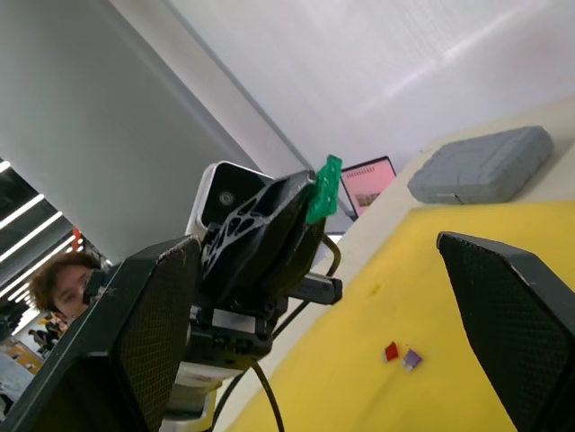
The distance between the lens and the red fuse at pixel <390, 352> is 37 cm.
Seen from the camera, the spot at <497, 251> lies at a depth of 8 cm.
Of the spot at <410, 33> and the purple fuse at pixel <412, 359>, the one nearer the lens is the purple fuse at pixel <412, 359>.
Of the spot at <216, 317> and the spot at <173, 261>, the more remote from the camera is the spot at <216, 317>.
From where the picture was taken, the spot at <294, 228> is about 13 cm away.
The estimated depth of the spot at <494, 262> from the camera is 8 cm.
The segment joining the purple fuse at pixel <412, 359> and the spot at <173, 261> has a length of 32 cm.
From the lens, the spot at <142, 369> is about 6 cm away.
